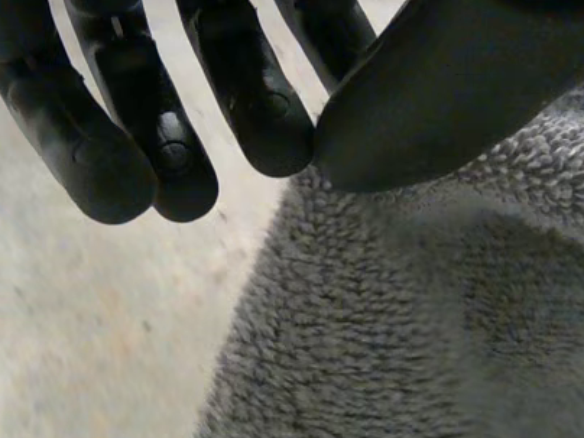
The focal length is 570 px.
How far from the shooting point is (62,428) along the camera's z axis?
2.037ft

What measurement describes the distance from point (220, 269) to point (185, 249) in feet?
0.182

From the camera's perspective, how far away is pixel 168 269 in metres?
0.720

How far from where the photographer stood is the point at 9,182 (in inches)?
31.42

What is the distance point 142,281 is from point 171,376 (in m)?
0.133

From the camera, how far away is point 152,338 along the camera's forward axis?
672 millimetres

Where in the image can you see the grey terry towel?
(460, 398)

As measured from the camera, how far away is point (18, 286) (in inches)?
28.28

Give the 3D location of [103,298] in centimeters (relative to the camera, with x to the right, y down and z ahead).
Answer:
(-23.8, 10.1, 70.6)

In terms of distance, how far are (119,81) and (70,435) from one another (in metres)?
0.587

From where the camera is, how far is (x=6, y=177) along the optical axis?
2.640 feet

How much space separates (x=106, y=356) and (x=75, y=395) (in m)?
0.054

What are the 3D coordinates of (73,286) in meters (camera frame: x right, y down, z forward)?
(-0.280, 0.087, 0.715)

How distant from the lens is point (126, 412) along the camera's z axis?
2.054ft

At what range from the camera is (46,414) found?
630 mm
